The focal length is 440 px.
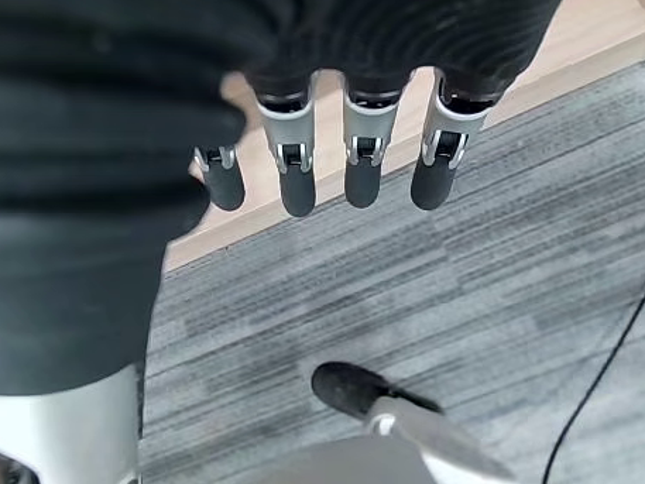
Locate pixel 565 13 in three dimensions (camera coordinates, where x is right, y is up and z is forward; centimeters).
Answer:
(30.5, 28.5, 64.1)

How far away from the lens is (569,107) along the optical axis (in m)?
0.68

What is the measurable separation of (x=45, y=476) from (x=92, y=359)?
1.08 inches

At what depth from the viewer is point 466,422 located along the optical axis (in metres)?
0.58

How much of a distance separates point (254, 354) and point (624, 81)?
2.093 feet

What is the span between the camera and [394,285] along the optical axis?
0.65 metres

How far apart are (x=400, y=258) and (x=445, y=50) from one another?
1.899ft

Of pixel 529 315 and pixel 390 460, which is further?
pixel 529 315

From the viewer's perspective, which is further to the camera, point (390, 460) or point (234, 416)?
point (234, 416)

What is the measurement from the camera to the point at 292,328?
647 mm

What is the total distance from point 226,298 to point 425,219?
31.7 cm

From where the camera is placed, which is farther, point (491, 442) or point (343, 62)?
point (491, 442)

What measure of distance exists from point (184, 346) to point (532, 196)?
546 millimetres

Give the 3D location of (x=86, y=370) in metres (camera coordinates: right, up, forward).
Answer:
(-0.034, -0.019, 0.060)

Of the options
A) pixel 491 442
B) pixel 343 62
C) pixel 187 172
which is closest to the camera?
pixel 187 172

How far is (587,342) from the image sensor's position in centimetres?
59.5

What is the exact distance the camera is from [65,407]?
0.06m

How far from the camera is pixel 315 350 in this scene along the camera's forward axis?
24.93 inches

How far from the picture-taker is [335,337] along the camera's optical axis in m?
0.64

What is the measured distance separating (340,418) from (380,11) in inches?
23.69

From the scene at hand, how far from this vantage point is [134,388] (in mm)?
74

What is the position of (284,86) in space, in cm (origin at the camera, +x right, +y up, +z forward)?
(-1.0, 4.0, 12.3)

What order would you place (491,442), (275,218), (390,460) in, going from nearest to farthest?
1. (390,460)
2. (491,442)
3. (275,218)
